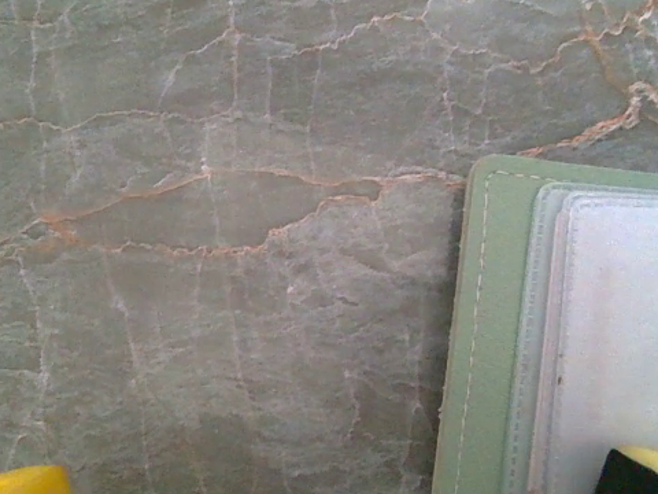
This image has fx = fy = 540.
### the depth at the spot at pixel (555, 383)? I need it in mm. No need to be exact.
97 millimeters

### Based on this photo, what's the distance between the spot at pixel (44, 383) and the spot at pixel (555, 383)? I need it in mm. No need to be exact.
103 millimeters

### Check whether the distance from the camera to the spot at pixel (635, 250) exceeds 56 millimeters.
yep

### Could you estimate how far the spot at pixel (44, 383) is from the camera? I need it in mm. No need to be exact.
112 millimeters

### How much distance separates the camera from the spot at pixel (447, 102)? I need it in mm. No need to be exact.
112 millimeters

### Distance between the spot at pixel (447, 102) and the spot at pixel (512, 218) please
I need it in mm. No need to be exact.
28 millimeters

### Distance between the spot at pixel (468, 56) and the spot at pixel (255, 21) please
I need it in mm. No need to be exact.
46 millimeters

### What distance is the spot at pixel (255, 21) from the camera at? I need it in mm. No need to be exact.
119 millimeters

